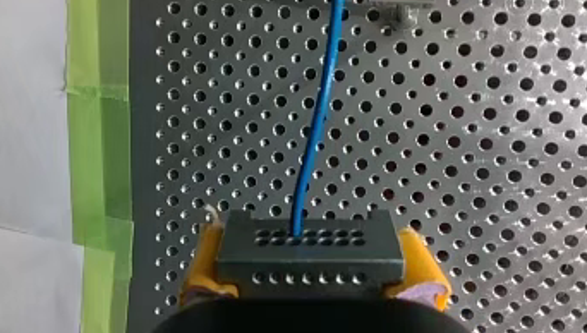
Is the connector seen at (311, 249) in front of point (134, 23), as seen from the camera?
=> yes
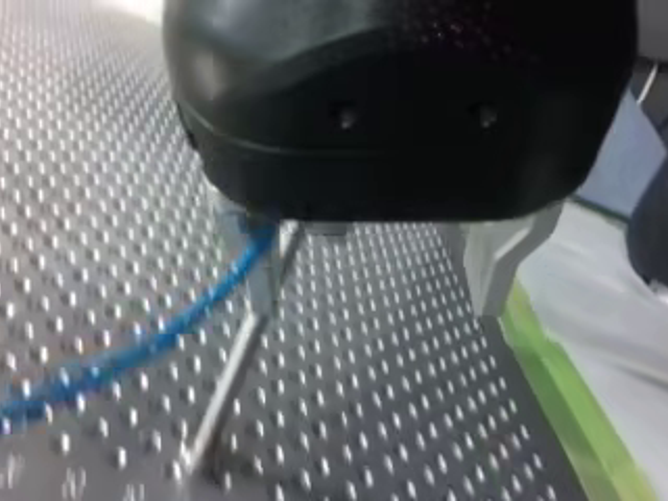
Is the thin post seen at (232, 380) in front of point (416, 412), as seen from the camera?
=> yes
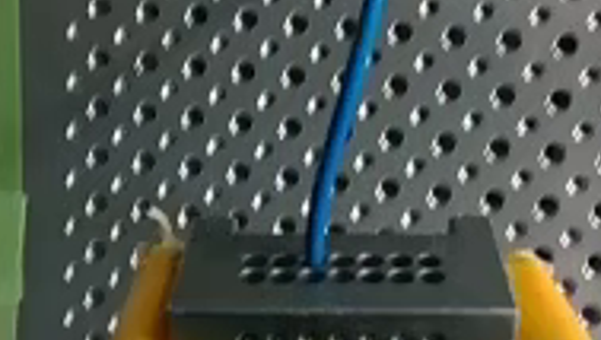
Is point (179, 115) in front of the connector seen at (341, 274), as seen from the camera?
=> no
